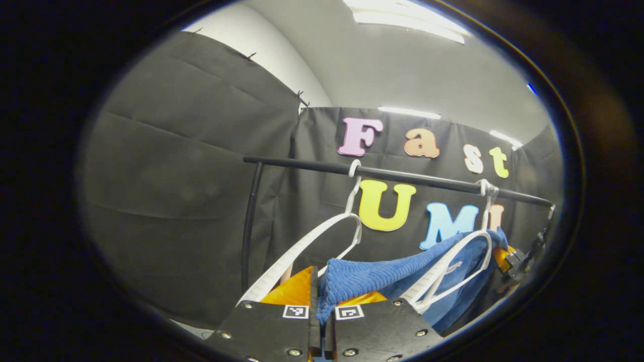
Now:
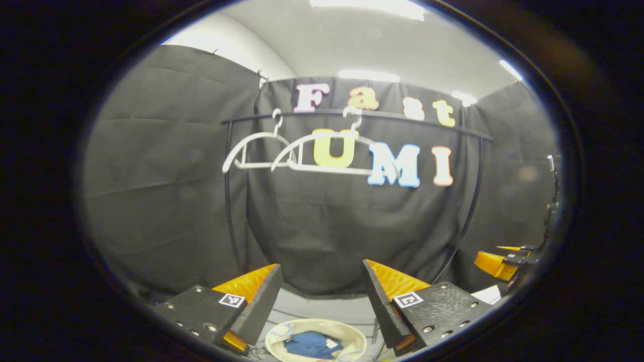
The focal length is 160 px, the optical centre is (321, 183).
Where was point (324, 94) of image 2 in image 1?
[376, 133]
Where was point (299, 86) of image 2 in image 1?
[346, 119]
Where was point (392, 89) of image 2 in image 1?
[451, 133]
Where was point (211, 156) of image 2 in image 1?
[230, 193]
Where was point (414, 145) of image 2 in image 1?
[473, 206]
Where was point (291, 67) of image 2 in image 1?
[330, 98]
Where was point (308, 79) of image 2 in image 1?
[357, 111]
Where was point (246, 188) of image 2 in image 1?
[269, 238]
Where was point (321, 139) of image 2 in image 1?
[370, 192]
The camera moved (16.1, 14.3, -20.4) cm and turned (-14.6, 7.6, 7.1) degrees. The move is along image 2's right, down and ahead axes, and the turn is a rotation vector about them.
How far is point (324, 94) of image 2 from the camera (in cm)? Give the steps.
In image 1: (376, 133)
Lens distortion: too large to triangulate
Depth by eye: about 110.8 cm
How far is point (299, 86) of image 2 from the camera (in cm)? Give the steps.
In image 1: (346, 119)
Lens distortion: too large to triangulate
Depth by eye: about 112.7 cm
